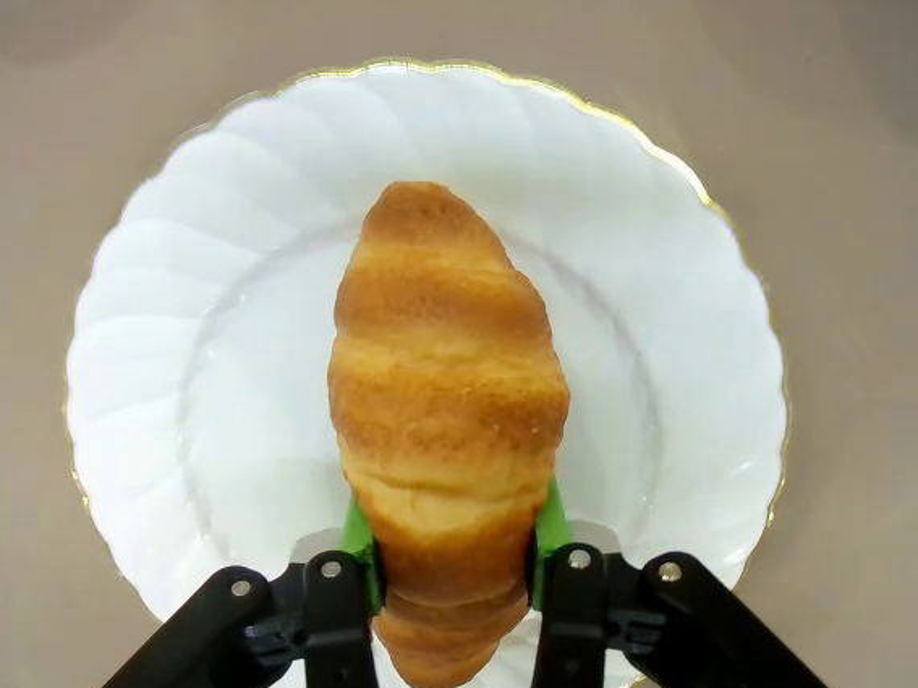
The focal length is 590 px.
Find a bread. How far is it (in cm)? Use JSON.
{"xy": [449, 395], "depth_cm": 11.1}
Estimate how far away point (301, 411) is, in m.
0.163
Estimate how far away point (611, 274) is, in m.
0.144
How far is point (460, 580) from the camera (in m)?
0.115
